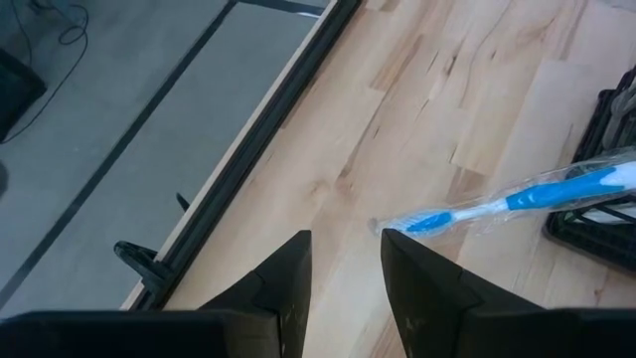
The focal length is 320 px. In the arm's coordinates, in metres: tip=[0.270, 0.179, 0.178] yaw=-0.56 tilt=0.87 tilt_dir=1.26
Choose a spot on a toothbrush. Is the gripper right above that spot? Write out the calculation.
Toothbrush: at (610, 180)
Going straight down, the gripper lands at: (396, 305)
Gap right in the picture ~ 0.123 m
Gap up in the picture ~ 0.043 m
Picture right, in the arm's axes = (cos(yaw), sin(yaw)) = (cos(-0.56), sin(-0.56)) = (0.847, -0.531)
Picture up, in the arm's axes = (-sin(yaw), cos(yaw)) = (0.531, 0.847)
Move = gap right * picture right + gap up * picture up = 0.123 * (0.847, -0.531) + 0.043 * (0.531, 0.847) = (0.127, -0.029) m
New position = tip + move = (0.270, 0.179) + (0.127, -0.029) = (0.397, 0.150) m
Distance to move = sqrt(0.127**2 + (-0.029)**2) = 0.130 m
Lined up (within 0.02 m)? 0.130 >= 0.02, so no
